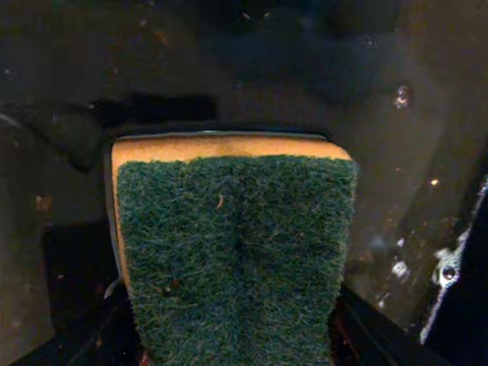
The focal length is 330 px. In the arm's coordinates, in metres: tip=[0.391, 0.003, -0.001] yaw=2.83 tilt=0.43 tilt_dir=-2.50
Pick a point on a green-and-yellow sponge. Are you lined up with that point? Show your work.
Green-and-yellow sponge: at (237, 244)
Going straight down, the gripper lands at: (231, 300)
Offset right in the image: about -0.003 m
Offset up in the image: about 0.021 m
Image right, in the arm's axes = (cos(yaw), sin(yaw)) = (cos(2.83), sin(2.83)) = (-0.952, 0.307)
Image up, in the arm's axes = (-sin(yaw), cos(yaw)) = (-0.307, -0.952)
Move = offset right * image right + offset up * image up = -0.003 * (-0.952, 0.307) + 0.021 * (-0.307, -0.952) = (-0.004, -0.021) m
New position = tip + move = (0.391, 0.003) + (-0.004, -0.021) = (0.387, -0.018) m
Length of the move = sqrt((-0.004)^2 + (-0.021)^2) = 0.021 m
Lined up (within 0.02 m)? 0.021 >= 0.02, so no
